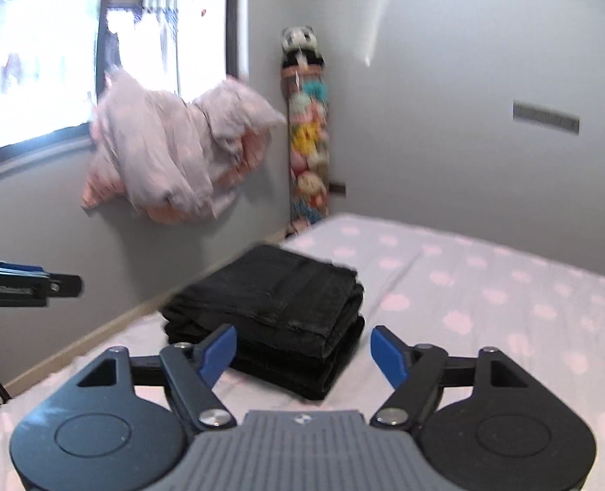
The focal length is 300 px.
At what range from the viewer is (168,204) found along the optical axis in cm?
97.1

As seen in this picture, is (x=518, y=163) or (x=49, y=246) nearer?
(x=49, y=246)

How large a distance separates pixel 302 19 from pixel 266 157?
1.057 m

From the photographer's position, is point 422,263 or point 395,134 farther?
point 395,134

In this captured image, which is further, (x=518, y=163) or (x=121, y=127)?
(x=518, y=163)

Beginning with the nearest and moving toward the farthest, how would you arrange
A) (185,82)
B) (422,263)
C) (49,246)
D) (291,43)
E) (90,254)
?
(422,263) < (49,246) < (90,254) < (291,43) < (185,82)

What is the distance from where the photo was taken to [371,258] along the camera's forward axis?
31.29 inches

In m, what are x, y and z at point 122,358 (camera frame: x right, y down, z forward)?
(-0.055, 0.034, 0.075)

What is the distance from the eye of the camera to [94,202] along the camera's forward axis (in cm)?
98.6

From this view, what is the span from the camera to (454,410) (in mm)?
53

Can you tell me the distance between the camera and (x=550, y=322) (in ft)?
1.580

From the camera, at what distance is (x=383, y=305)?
0.596 metres

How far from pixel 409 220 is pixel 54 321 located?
1.940 meters

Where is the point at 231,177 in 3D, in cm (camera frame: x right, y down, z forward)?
(-36.2, -34.7, 148.7)

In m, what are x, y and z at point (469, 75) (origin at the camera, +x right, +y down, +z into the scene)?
(0.884, -0.926, 1.242)

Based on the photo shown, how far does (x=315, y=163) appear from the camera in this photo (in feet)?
5.982

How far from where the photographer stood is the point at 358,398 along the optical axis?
39.0 cm

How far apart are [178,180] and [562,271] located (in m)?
1.294

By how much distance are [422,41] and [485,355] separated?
1.820 metres

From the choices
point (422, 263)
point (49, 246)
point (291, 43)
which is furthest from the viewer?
point (291, 43)

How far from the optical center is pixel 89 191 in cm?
96.0

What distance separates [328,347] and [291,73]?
170.6cm

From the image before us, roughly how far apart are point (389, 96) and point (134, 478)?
1.853 metres
